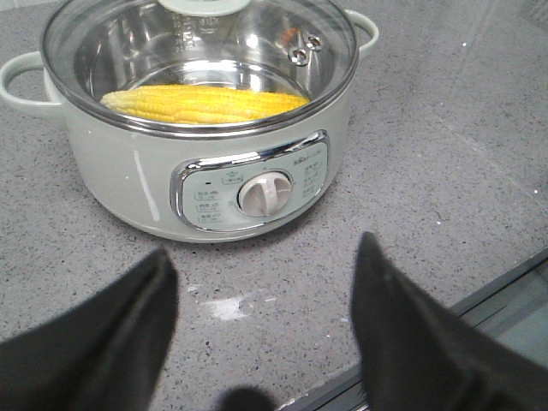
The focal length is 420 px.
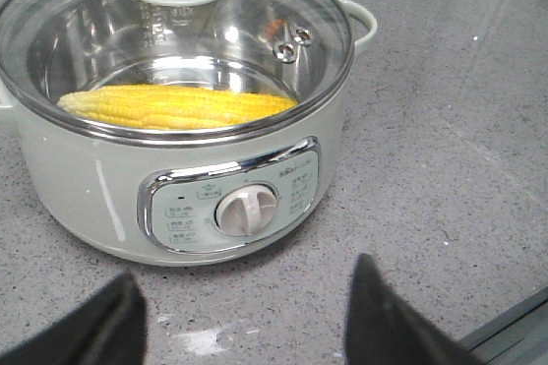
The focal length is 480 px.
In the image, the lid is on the left.
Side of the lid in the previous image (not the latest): left.
